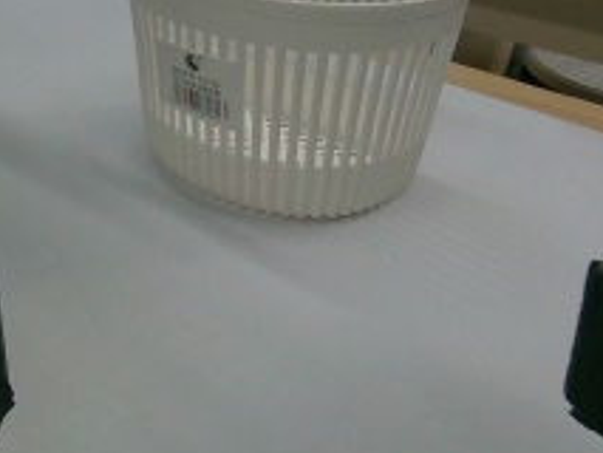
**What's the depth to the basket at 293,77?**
around 0.246 metres

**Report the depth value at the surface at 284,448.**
around 0.191 metres

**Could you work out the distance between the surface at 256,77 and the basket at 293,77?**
around 0.015 metres

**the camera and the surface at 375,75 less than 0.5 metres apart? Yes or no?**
yes

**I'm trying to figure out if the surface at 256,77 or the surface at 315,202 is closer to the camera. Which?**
the surface at 256,77

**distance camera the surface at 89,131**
around 0.342 metres

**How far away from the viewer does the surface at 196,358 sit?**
around 0.216 metres

